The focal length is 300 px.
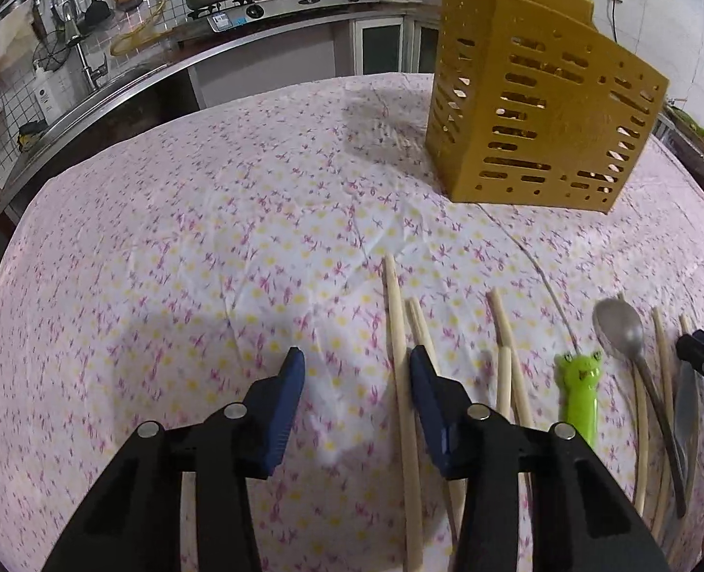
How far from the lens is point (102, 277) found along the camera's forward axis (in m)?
0.147

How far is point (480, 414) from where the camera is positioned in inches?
2.81

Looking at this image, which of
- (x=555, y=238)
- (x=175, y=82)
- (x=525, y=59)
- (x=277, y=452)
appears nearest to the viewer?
(x=277, y=452)

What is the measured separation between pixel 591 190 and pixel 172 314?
0.280 meters

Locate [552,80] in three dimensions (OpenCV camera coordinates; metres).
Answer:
(0.102, -0.104, 0.100)

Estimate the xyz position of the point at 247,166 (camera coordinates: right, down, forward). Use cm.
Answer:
(-7.4, -8.4, 19.2)

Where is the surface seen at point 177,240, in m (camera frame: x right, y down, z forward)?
(-0.106, -0.027, 0.159)

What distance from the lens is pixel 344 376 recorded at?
4.73 inches

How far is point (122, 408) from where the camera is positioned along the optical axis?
0.106 meters

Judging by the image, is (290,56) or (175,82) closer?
(175,82)

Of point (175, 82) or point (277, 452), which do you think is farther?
point (175, 82)

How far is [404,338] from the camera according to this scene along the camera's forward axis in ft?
0.415

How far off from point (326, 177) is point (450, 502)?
18.8 centimetres

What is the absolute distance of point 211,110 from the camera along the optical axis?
0.264m

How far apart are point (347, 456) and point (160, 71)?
2.682 ft

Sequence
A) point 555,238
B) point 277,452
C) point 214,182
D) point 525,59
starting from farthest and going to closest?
point 214,182, point 555,238, point 525,59, point 277,452

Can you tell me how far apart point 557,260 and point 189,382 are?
207 mm

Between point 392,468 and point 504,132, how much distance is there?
0.562 ft

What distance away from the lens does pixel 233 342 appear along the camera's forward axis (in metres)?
0.127

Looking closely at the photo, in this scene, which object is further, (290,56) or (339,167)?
(290,56)

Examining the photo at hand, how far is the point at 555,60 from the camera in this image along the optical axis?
0.090m

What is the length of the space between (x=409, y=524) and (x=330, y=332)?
0.292 feet

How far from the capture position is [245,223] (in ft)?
0.537
